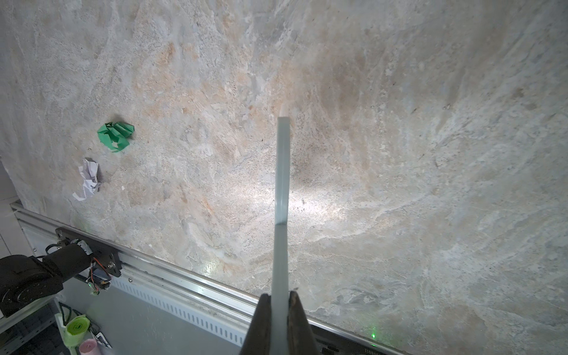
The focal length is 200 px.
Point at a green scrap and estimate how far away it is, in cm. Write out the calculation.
Position in the image: (113, 132)
Opposite edges: (106, 145), (125, 123)
Apparent size = sqrt((125 - 106)^2 + (145 - 123)^2) = 29 px
Actual size: about 4.1 cm
Depth = focal length * actual size / apparent size = 200 * 4.1 / 29 = 28.3 cm
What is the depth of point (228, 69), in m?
0.218
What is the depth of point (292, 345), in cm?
6.1
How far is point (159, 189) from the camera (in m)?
0.321
